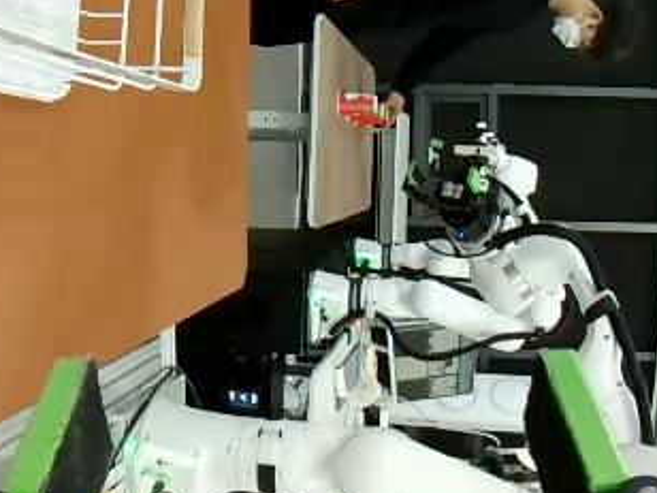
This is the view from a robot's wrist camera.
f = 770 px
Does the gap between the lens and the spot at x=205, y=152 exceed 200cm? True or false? false
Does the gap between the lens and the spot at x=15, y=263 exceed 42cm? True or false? true
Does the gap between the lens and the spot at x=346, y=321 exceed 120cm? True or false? true
